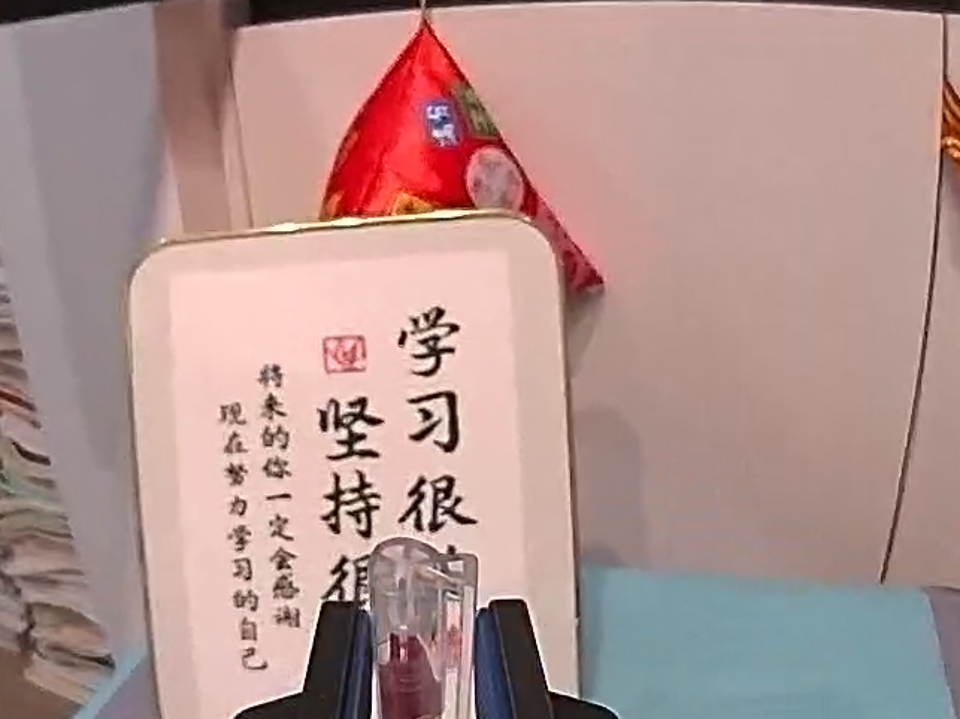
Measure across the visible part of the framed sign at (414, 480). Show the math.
Real size ≈ 18.9 cm
Edges: (140, 501), (568, 469)
Size in pixels = √((568 - 140)² + (501 - 469)²) = 429 px
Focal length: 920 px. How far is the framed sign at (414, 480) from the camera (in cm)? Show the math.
Distance from the camera = focal length × real size / size in pixels = 920 × 18.9 / 429 = 40.5 cm
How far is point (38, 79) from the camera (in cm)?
68.5
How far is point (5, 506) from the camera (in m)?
1.11
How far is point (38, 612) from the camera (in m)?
1.16
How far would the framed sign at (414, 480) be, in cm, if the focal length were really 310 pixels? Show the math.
Distance from the camera = focal length × real size / size in pixels = 310 × 18.9 / 429 = 13.7 cm
